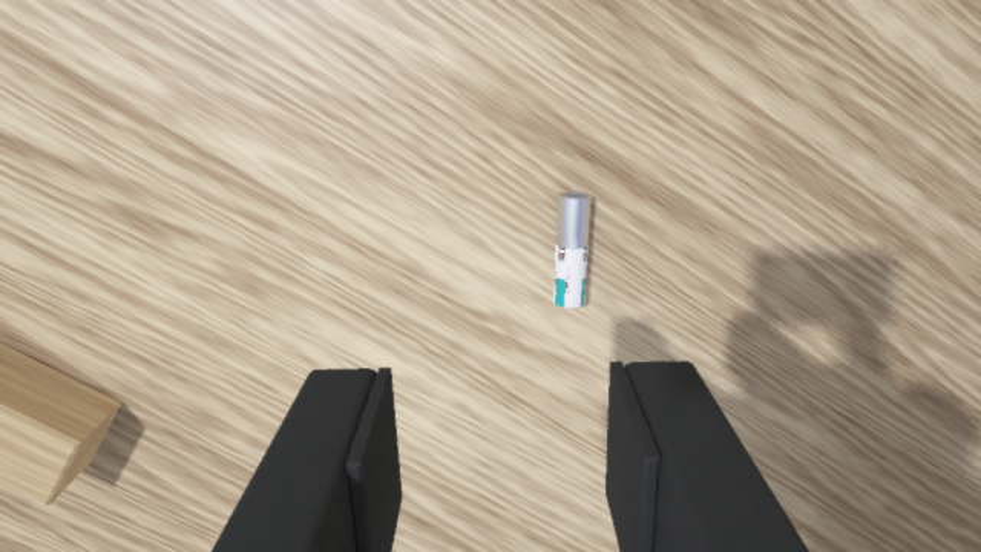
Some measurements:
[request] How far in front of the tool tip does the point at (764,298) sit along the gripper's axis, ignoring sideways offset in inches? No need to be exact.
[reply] 8in
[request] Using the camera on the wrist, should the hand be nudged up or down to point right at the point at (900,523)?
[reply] Down
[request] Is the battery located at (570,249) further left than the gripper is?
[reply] Nope
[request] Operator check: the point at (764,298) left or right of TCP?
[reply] Right
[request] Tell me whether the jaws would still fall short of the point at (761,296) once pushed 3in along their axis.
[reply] Yep
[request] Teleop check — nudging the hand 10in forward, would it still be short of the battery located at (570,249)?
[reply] Nope
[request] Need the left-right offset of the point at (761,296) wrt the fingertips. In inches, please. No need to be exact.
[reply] 5in to the right
